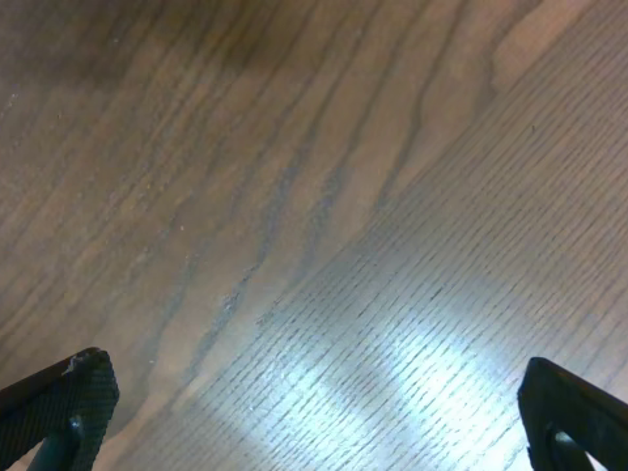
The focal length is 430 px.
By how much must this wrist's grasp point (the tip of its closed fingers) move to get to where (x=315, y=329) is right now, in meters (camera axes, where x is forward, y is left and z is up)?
(0.119, -0.002, -0.012)

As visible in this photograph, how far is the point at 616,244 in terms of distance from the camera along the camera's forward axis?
218mm

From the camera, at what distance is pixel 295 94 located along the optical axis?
0.188 meters

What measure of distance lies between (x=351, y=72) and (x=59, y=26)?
4.90 inches

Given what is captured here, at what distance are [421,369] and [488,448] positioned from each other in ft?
0.217

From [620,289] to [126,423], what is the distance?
268 millimetres

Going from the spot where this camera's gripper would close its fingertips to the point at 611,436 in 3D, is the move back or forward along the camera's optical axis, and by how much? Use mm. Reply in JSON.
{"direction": "back", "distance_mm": 30}

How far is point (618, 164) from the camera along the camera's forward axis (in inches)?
8.21

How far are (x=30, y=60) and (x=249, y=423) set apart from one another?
19.7cm

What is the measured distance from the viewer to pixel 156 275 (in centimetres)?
20.1

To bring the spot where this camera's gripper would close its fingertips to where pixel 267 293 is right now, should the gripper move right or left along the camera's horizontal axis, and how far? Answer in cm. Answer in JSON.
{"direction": "left", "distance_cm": 2.2}

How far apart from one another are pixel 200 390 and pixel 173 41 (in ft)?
0.544

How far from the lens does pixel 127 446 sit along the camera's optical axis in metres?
0.219

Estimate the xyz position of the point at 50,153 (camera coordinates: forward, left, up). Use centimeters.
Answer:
(18.5, 11.6, 3.6)

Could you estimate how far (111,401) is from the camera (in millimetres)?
98

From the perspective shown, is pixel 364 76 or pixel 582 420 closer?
pixel 582 420

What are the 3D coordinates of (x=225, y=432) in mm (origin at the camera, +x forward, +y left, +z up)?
(222, 46, -103)

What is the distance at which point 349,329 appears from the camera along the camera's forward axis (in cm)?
21.5

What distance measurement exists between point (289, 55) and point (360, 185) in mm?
66

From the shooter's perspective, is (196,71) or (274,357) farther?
(274,357)

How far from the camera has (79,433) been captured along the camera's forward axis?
0.278 ft

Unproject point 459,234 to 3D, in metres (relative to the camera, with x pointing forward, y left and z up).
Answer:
(0.209, -0.072, 0.000)

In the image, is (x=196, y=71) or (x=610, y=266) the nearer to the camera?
(x=196, y=71)

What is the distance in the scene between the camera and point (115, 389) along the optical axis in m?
0.101

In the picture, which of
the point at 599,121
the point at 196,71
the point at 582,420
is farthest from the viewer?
the point at 599,121

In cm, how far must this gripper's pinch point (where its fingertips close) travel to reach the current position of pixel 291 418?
14.3

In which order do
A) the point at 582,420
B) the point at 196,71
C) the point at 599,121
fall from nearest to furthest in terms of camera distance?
the point at 582,420 → the point at 196,71 → the point at 599,121
